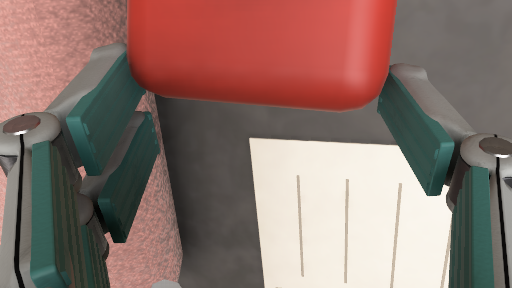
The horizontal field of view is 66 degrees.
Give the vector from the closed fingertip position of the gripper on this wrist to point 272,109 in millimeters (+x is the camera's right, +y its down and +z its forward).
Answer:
(13, -23, 255)

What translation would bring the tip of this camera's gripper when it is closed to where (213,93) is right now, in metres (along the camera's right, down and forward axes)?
(-0.015, -0.004, -0.016)

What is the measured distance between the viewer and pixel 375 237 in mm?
416

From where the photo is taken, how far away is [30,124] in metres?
0.088

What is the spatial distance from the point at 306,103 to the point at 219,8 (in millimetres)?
35

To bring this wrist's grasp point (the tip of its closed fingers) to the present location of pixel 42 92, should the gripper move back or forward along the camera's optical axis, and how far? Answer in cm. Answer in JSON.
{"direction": "forward", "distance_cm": 16.6}

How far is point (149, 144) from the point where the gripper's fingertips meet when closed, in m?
0.043

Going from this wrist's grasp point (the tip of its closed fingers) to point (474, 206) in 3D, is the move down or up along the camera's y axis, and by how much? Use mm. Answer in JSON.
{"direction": "down", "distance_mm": 23}

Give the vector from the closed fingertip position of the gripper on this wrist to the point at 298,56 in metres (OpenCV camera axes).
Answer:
(0.008, -0.013, -0.028)

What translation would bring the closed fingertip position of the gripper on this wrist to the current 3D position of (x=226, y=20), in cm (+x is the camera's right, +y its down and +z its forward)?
(-1.1, -2.3, -2.5)

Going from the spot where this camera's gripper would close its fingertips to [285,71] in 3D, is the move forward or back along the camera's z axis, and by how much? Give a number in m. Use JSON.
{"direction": "back", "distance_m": 0.027}

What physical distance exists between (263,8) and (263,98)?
0.080ft

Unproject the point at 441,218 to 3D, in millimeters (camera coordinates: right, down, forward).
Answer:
(180, 72, 384)

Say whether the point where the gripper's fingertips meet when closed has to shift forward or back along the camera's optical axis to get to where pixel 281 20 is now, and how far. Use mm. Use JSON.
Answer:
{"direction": "back", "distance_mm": 29}

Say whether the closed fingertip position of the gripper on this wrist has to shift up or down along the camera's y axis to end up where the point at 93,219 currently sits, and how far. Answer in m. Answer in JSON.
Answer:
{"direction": "down", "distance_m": 0.031}

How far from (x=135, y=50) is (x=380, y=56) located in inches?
2.74

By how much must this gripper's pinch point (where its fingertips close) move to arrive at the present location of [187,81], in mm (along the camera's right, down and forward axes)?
(-23, -8, -18)

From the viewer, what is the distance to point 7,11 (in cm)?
27.2

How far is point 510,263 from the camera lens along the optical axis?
0.070 metres

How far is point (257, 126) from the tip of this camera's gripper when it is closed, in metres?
0.269
